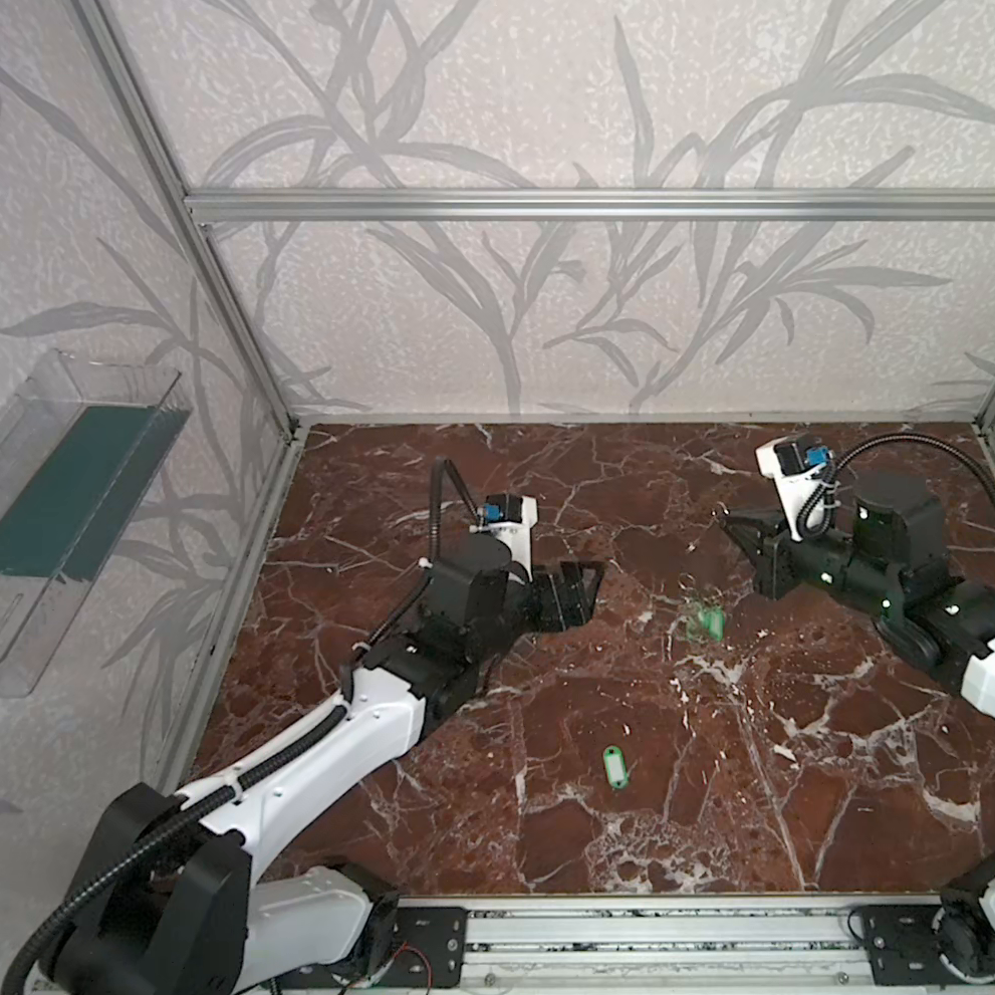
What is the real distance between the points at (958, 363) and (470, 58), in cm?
86.7
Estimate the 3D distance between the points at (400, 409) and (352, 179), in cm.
41.0
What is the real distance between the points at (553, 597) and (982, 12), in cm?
80.3
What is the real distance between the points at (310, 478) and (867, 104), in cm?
94.5
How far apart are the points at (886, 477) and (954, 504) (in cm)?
61.2
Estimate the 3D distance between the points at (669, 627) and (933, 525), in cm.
47.8
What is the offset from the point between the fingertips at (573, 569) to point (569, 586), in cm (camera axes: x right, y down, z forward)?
0.0, 0.6, -9.6
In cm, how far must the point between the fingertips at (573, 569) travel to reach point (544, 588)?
10.6
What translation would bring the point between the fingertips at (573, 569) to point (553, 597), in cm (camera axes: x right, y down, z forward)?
-1.5, 1.6, -10.6
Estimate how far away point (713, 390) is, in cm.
124.6
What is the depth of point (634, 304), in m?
1.120
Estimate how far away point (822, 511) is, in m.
0.669
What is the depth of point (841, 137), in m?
0.930
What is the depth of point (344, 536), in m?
1.093
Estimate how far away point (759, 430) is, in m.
1.244
